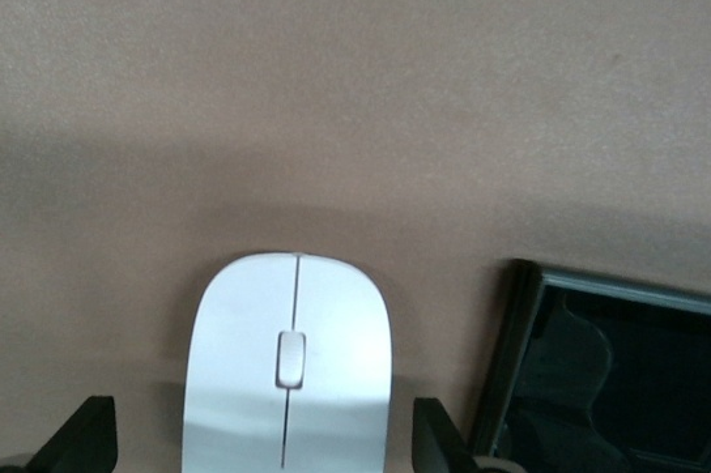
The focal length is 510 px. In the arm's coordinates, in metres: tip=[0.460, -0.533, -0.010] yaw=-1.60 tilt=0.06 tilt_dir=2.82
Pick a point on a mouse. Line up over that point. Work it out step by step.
Mouse: at (288, 378)
Going straight down, the gripper lands at: (265, 434)
Gap right in the picture ≈ 0.009 m
Gap up in the picture ≈ 0.031 m
Picture right, in the arm's axes = (cos(yaw), sin(yaw)) = (cos(-1.60), sin(-1.60)) = (-0.029, -1.000)
Picture up, in the arm's axes = (-sin(yaw), cos(yaw)) = (1.000, -0.029)
Move = gap right * picture right + gap up * picture up = 0.009 * (-0.029, -1.000) + 0.031 * (1.000, -0.029) = (0.031, -0.010) m
New position = tip + move = (0.460, -0.533) + (0.031, -0.010) = (0.491, -0.543) m
Length of the move = sqrt(0.031^2 + (-0.010)^2) = 0.033 m
Already lined up (within 0.02 m)? 0.033 >= 0.02, so no
